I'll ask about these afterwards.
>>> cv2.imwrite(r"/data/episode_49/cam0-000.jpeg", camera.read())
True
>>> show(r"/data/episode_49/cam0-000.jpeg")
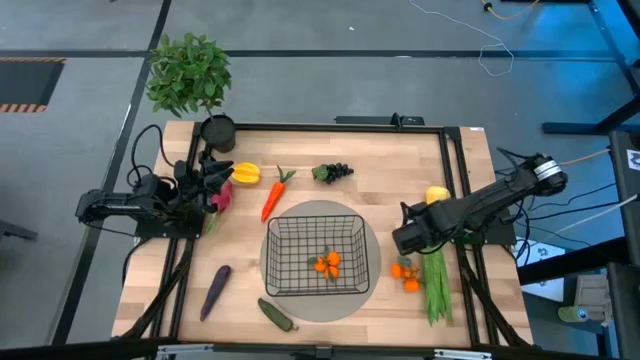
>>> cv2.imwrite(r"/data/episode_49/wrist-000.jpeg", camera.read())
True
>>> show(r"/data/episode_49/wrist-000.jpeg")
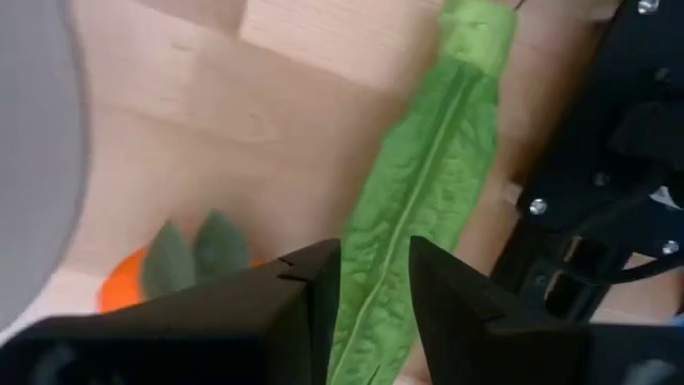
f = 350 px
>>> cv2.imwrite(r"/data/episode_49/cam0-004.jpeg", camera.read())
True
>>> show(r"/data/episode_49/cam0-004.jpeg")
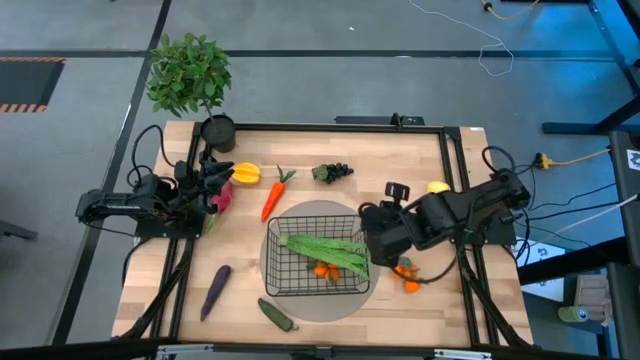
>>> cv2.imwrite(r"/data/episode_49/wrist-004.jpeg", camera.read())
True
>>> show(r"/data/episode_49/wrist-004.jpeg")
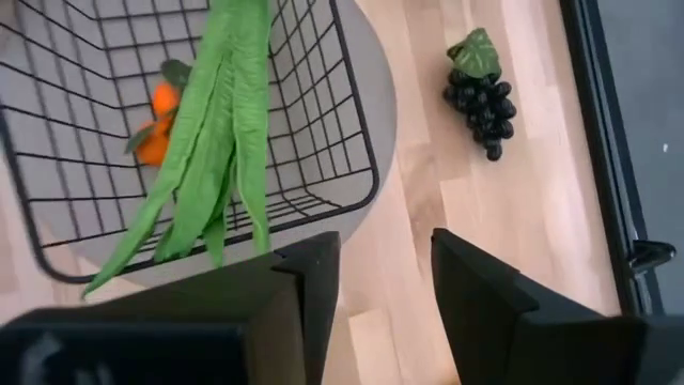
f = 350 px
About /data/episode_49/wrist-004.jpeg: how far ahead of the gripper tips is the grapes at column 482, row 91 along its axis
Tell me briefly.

Something like 30.5 cm.

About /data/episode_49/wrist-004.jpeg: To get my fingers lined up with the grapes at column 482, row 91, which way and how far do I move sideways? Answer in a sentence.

My estimate is 14.7 cm to the right.

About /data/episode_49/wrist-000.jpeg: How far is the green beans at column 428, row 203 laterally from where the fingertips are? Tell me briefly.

Just about 2.9 cm to the right.

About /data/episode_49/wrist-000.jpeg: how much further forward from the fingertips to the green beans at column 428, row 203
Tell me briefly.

About 5.1 cm, forward only.

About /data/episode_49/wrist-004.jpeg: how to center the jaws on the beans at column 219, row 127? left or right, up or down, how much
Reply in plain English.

Needs 9.7 cm to the left and 1.2 cm up to point at the beans at column 219, row 127.

